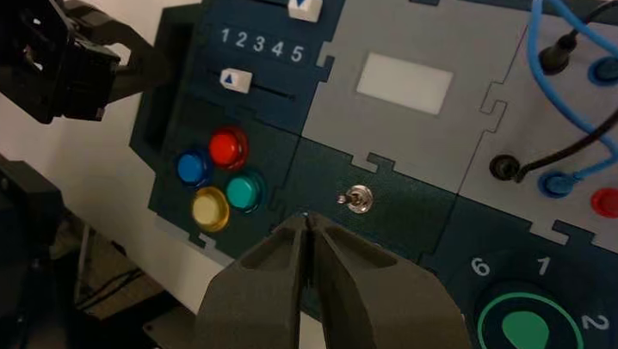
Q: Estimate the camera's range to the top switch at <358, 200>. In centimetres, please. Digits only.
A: 22.6
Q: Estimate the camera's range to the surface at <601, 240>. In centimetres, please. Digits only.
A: 18.4
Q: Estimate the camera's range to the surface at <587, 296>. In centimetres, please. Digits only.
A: 18.7
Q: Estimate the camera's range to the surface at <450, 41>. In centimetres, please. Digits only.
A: 20.4
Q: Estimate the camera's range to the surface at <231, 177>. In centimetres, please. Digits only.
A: 25.9
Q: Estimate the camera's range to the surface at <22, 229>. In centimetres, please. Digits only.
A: 31.3
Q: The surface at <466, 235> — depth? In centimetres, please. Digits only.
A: 20.6
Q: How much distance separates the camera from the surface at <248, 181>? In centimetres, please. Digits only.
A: 24.7
